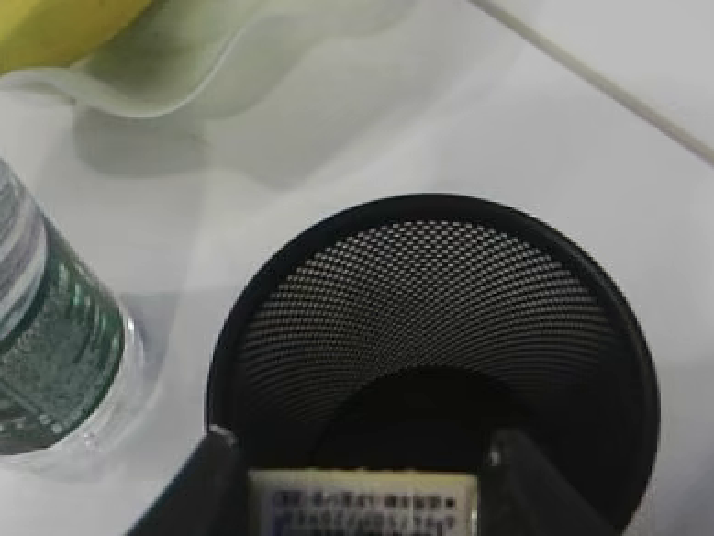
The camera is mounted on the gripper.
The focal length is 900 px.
pen holder pixel: (434, 344)
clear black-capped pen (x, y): Clear black-capped pen not visible
distance camera to the spot at (445, 312) (cm): 23.0
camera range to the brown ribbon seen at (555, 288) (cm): Not in this picture
